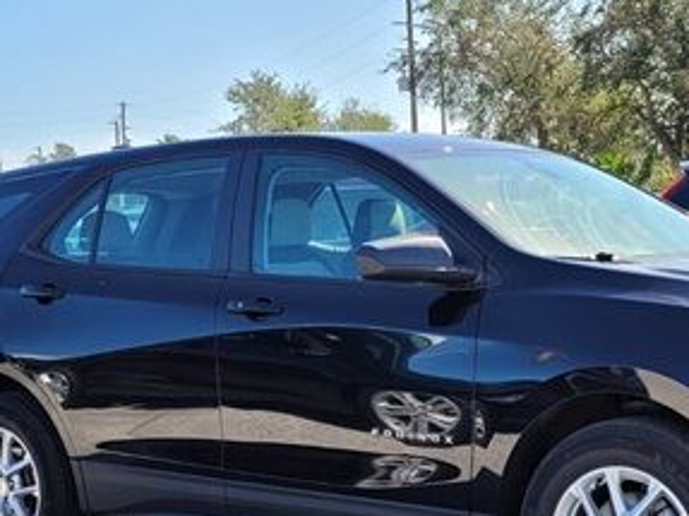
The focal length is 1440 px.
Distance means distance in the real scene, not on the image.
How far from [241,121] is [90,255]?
2817 inches

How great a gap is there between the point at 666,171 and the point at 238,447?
42.0 m

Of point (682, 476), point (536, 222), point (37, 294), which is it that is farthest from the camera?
point (37, 294)

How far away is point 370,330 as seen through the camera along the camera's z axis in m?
4.83

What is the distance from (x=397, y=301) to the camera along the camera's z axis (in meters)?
4.81

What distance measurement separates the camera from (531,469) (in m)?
4.51

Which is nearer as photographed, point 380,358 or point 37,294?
point 380,358

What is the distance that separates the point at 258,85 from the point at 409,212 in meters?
75.0

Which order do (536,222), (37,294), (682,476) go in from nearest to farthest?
(682,476), (536,222), (37,294)

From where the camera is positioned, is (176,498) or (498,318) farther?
(176,498)

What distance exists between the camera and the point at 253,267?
5.26m

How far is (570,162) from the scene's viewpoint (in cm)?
581

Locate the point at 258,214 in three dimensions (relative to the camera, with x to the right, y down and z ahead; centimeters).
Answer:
(-31, -16, 536)

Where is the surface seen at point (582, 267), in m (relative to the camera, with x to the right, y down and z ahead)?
(0.75, 0.03, 4.54)

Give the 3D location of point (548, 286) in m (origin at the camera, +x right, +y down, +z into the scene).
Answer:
(0.64, 0.09, 4.51)

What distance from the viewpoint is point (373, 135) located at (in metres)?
5.40

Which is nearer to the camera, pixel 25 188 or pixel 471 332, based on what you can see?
pixel 471 332

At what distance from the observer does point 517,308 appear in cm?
452

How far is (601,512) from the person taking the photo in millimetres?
4306

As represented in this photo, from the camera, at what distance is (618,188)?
568 cm

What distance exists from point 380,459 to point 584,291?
91 cm

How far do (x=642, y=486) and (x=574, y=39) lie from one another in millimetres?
42398

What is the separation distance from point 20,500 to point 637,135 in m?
41.0
